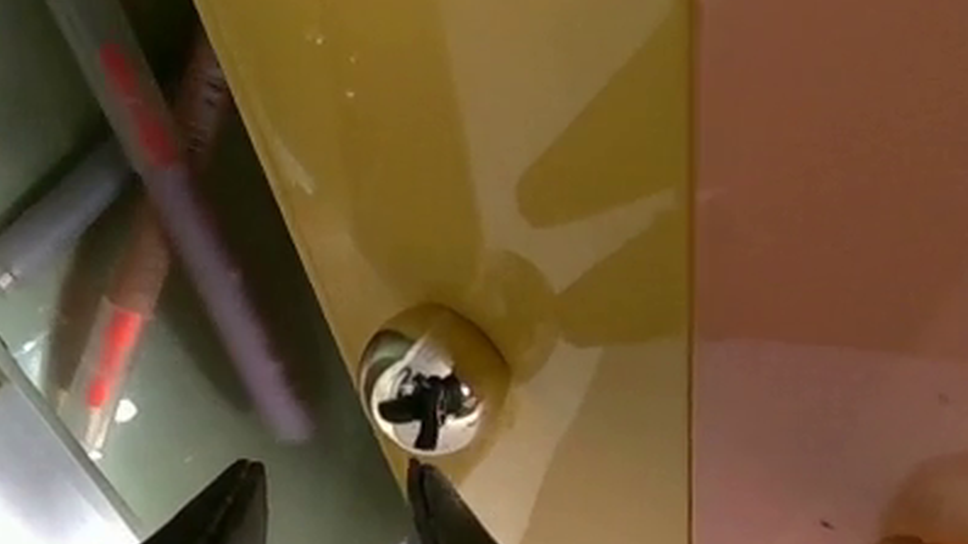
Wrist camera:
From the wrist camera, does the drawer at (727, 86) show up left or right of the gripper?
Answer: right
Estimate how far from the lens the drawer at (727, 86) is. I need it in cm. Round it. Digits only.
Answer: 8
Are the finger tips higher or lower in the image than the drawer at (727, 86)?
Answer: lower
